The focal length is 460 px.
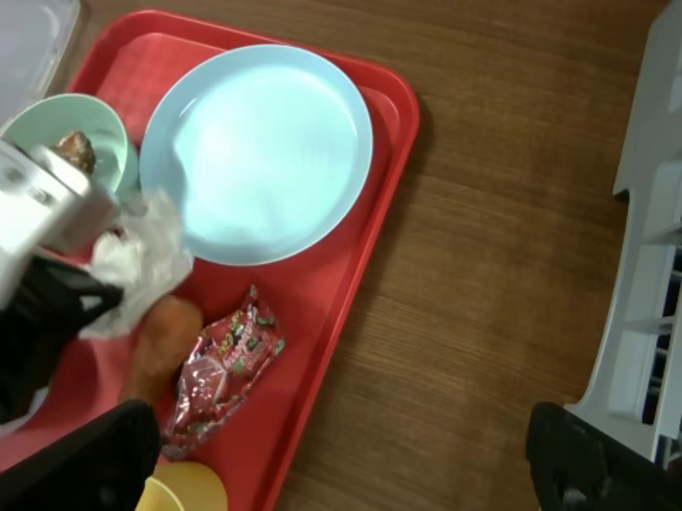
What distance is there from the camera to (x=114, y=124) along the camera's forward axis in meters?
0.36

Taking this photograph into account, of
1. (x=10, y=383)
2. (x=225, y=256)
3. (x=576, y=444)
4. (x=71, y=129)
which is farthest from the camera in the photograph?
(x=71, y=129)

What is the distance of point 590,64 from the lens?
0.36m

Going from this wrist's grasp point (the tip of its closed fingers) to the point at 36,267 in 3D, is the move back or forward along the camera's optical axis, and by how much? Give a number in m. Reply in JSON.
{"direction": "forward", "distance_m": 0.148}

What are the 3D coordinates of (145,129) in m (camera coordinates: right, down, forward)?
(-0.157, -0.101, 0.368)

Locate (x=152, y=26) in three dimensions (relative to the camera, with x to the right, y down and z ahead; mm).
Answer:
(-170, -208, 413)

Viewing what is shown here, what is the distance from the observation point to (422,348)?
326mm

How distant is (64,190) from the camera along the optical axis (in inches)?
8.29

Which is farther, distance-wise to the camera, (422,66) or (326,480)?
(422,66)

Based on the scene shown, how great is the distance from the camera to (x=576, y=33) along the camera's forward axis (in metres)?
0.37

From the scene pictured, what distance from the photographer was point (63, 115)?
0.36 metres

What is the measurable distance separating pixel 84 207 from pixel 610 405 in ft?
0.97

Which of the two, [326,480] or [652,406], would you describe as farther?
[326,480]

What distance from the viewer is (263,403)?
1.073 ft

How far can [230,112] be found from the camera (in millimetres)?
383

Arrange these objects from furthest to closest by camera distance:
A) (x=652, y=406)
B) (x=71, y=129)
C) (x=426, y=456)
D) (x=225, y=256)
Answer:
1. (x=71, y=129)
2. (x=225, y=256)
3. (x=426, y=456)
4. (x=652, y=406)

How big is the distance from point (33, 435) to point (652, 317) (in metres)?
0.42

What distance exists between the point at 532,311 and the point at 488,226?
0.07 meters

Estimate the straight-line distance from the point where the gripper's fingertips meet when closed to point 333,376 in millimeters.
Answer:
240

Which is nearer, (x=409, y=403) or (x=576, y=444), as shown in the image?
(x=576, y=444)

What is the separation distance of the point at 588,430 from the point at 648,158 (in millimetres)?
284

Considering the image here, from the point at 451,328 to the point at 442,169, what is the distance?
0.12 m

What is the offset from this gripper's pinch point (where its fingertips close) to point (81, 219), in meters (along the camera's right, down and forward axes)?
(-0.129, -0.053, 0.133)

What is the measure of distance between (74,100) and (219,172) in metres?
0.12

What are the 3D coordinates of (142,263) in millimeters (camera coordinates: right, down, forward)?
(-132, 5, 305)

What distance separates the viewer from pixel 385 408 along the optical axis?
319mm

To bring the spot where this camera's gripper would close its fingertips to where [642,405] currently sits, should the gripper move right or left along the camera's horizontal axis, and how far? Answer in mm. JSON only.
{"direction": "right", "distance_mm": 158}
